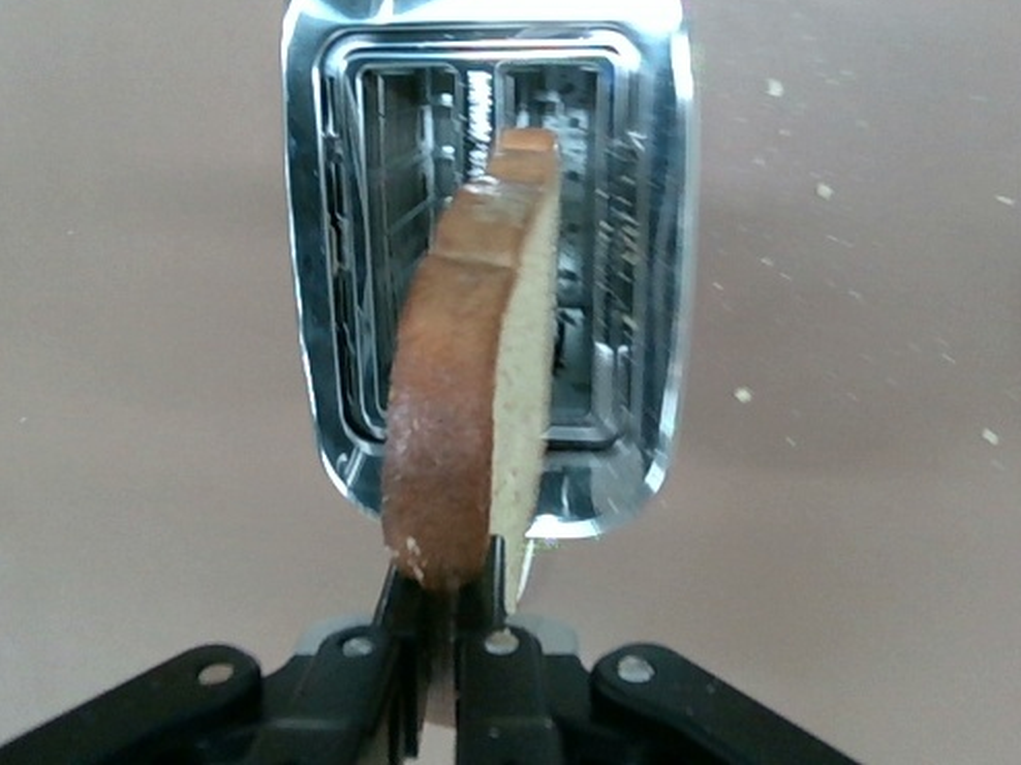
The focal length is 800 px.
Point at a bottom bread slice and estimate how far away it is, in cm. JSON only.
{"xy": [472, 371], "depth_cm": 13.6}
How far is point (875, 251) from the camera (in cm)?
46.2
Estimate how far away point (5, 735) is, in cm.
64.3
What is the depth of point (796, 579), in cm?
52.4
